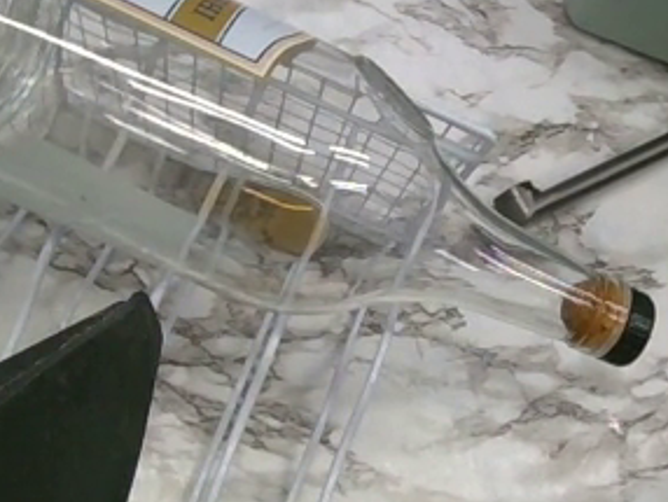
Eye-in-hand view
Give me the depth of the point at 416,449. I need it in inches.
18
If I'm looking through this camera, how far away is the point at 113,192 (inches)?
12
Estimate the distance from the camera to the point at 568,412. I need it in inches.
18
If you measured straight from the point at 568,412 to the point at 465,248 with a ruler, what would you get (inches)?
8
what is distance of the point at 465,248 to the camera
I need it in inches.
12
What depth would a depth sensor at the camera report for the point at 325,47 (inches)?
12
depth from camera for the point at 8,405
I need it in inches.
4
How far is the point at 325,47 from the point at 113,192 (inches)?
3
